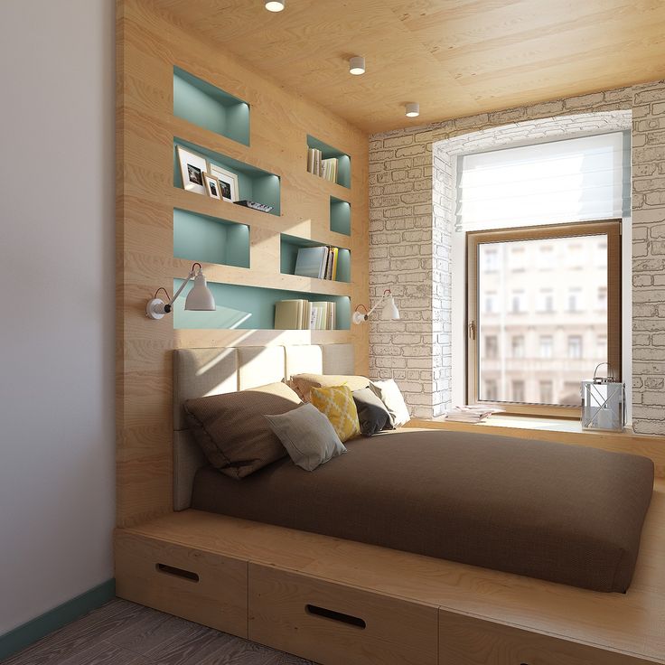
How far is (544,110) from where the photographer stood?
401 cm

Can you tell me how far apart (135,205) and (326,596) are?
178 cm

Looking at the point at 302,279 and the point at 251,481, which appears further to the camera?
the point at 302,279

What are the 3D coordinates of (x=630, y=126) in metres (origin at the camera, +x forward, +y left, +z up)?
(4.05, -2.00, 1.38)

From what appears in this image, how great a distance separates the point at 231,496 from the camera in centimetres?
273

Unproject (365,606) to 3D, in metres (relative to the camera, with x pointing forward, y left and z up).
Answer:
(1.99, -0.11, -0.91)

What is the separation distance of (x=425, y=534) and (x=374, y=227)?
9.16ft

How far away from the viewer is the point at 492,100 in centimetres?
397

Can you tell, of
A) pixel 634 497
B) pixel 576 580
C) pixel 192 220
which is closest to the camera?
pixel 576 580

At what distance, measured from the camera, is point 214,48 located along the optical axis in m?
3.12

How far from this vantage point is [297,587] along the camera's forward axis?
2.12m

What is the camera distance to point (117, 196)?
2.61 metres

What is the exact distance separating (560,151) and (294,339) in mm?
2404

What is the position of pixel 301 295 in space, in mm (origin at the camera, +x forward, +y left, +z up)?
(4098, 212, 249)

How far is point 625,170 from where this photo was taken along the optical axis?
161 inches

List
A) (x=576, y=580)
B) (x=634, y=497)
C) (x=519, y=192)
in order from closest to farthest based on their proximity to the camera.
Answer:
(x=576, y=580)
(x=634, y=497)
(x=519, y=192)

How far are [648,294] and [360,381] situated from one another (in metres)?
1.83

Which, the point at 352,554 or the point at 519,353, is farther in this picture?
the point at 519,353

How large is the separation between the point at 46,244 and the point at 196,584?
1.45 m

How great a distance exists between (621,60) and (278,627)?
3.38m

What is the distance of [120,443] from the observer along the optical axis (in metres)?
2.61

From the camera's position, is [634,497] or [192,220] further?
[192,220]

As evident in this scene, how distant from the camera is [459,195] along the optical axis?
473 centimetres
